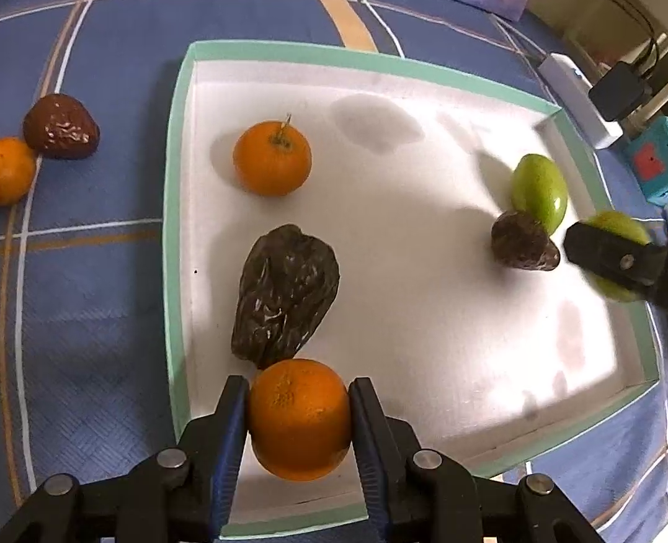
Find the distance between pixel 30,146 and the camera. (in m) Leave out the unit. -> 0.137
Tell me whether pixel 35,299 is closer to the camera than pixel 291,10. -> yes
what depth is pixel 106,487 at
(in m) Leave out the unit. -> 0.063
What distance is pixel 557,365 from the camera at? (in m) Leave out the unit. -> 0.196
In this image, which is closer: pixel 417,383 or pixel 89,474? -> pixel 89,474
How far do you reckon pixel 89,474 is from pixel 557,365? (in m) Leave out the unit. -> 0.247
